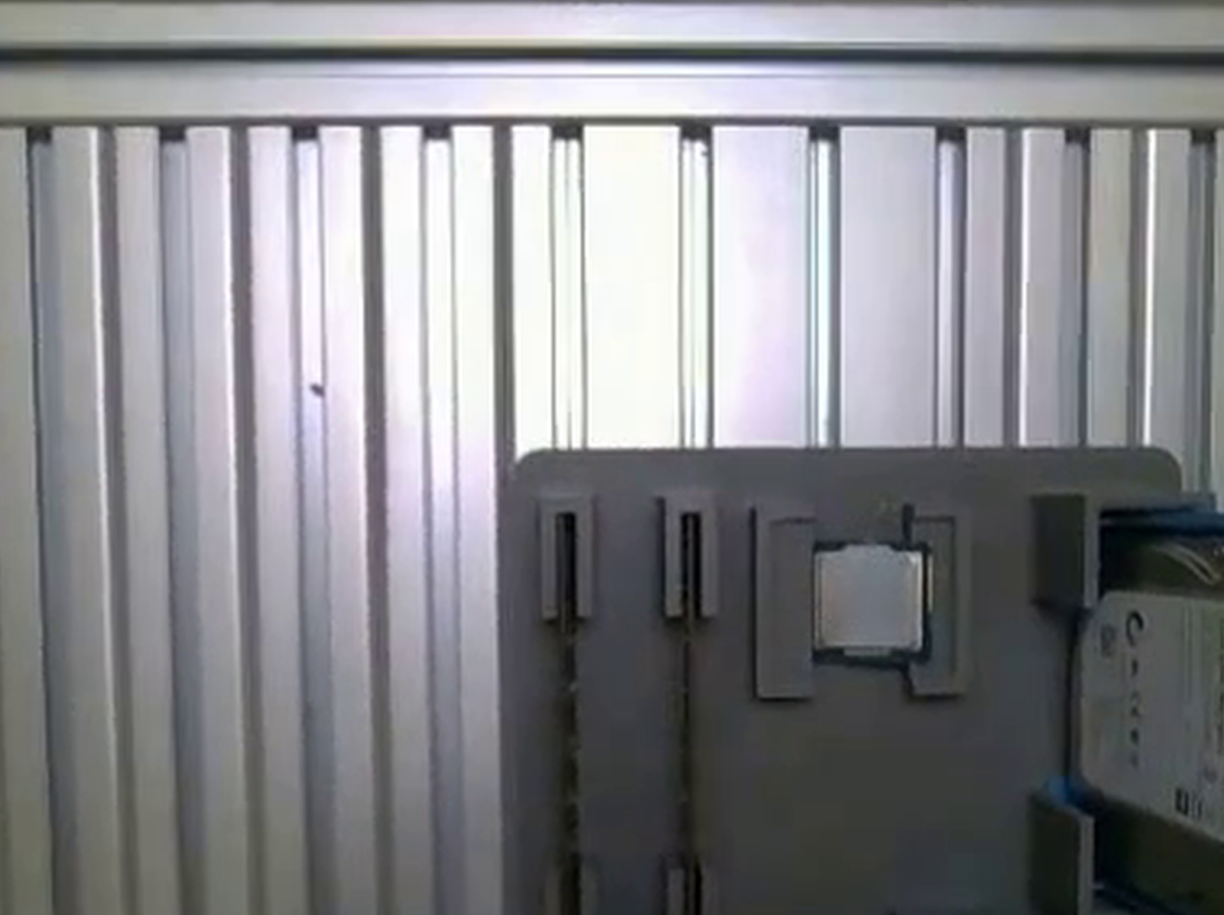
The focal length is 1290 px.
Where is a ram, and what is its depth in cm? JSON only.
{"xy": [683, 741], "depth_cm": 39.2}
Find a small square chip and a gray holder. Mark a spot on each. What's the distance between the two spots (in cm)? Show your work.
Small square chip: at (861, 605), depth ≈ 38.6 cm
Gray holder: at (845, 890), depth ≈ 39.9 cm
Offset in the image plane ≈ 8.9 cm
Depth offset = 39.9 - 38.6 = 1.3 cm
Straight-line distance = sqrt(offset in the image plane^2 + depth offset^2) = sqrt(8.9^2 + 1.3^2) = 9.0 cm
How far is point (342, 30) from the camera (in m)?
0.38
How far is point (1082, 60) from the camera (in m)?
0.39
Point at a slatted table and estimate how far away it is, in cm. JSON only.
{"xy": [199, 631], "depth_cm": 39.6}
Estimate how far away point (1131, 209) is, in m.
0.40
